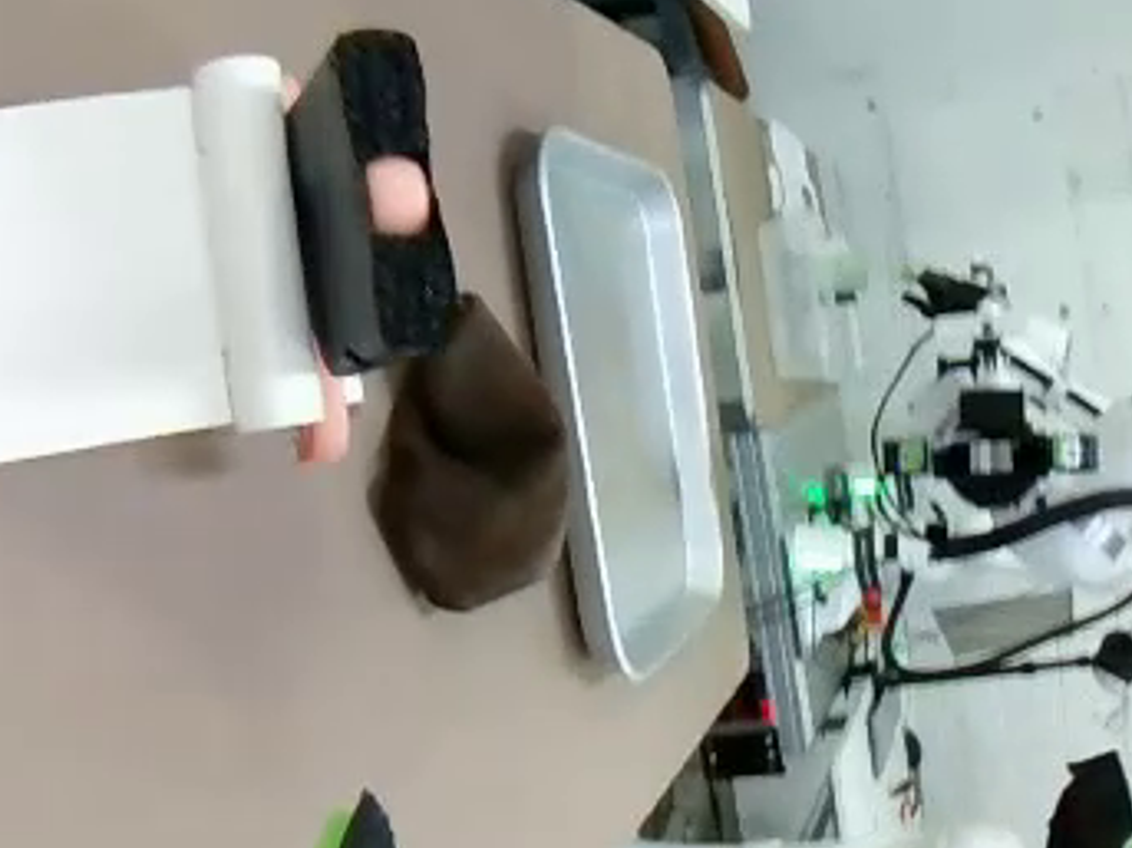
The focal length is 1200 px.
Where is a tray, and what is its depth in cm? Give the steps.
Pixel: (605, 245)
Edges: (588, 141), (666, 657)
Size in the image = √((666 − 588)² + (657 − 141)²) = 522 px
Actual size ≈ 36.0 cm
Distance = focal length × actual size ÷ size in the image = 1200 × 36.0 ÷ 522 = 82.8 cm
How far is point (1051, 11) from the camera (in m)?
3.23
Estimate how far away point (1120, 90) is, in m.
3.21
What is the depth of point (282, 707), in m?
0.44
